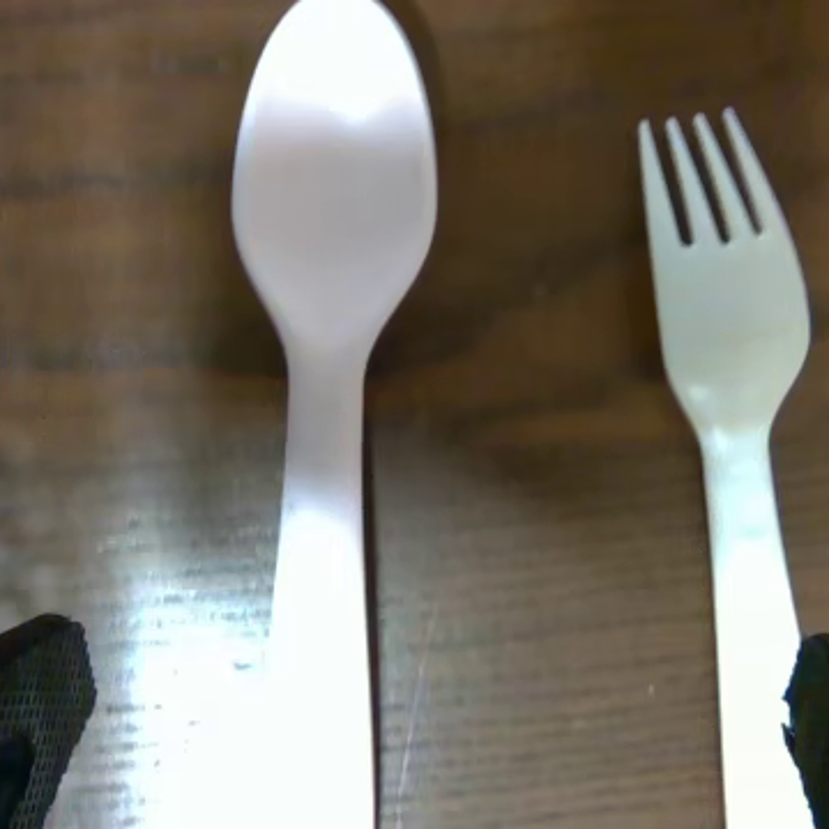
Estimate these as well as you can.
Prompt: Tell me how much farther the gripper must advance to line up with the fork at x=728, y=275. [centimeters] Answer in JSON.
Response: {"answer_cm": 5.2}

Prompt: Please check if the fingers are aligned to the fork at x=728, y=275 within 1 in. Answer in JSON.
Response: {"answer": false}

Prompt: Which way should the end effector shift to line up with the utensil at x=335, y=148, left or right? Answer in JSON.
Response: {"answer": "left"}

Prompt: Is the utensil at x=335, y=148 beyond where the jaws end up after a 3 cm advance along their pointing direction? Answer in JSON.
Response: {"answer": true}

